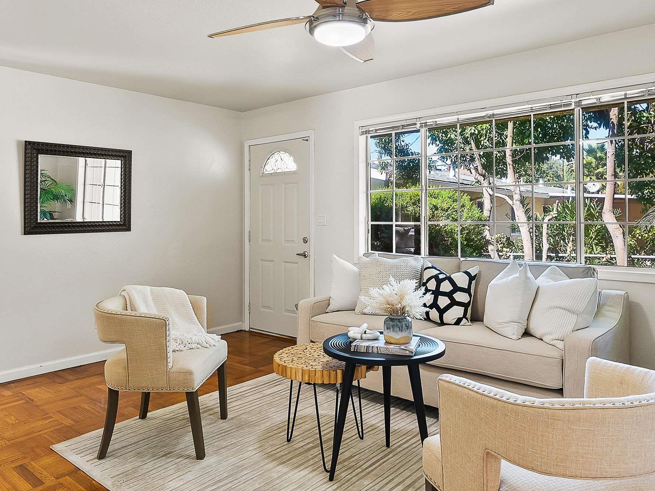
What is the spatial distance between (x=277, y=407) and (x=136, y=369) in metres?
1.07

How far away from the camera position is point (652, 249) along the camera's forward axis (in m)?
3.25

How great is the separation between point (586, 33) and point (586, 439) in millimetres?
2864

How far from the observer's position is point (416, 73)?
4175 mm

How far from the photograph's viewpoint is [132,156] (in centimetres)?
466

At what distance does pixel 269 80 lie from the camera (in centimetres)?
432

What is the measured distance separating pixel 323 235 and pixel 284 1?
2.52 m

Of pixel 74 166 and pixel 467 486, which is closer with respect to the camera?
pixel 467 486

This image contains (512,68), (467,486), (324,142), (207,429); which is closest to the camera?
(467,486)

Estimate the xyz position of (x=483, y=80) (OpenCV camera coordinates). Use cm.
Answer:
(116, -124, 384)

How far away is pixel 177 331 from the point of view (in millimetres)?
3085

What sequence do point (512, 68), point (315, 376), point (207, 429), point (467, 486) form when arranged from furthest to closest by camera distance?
point (512, 68) > point (207, 429) > point (315, 376) > point (467, 486)

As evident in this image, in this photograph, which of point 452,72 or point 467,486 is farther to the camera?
point 452,72

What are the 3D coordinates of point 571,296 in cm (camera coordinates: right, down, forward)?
(136, 27, 294)

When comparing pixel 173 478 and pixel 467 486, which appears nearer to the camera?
pixel 467 486

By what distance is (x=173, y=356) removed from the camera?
2.86 m

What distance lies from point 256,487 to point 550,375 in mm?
1592

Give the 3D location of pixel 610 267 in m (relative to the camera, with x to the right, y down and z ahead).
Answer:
(1.81, 0.13, 3.37)

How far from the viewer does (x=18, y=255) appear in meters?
4.02

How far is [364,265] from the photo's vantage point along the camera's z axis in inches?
155

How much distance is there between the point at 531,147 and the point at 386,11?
6.42ft

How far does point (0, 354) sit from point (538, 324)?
3.82 metres

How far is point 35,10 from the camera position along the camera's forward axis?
9.11ft
